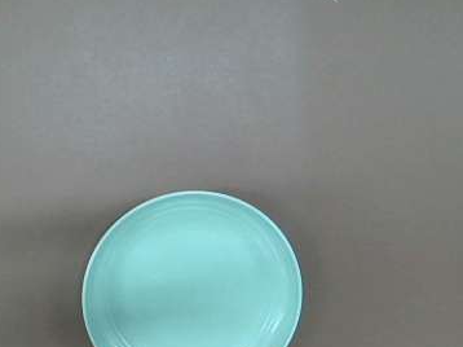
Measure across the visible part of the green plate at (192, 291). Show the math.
Actual span ≈ 19.7 cm
Opposite edges: (83, 296), (301, 296)
Span in the image = 301 − 83 = 218 px
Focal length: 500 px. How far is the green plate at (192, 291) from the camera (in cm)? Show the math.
Depth = focal length × actual span / span in the image = 500 × 19.7 / 218 = 45.2 cm
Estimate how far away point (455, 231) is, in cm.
47.5
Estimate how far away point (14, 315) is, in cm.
46.9
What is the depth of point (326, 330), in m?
0.489
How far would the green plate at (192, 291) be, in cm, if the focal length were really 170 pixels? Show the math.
Depth = focal length × actual span / span in the image = 170 × 19.7 / 218 = 15.4 cm
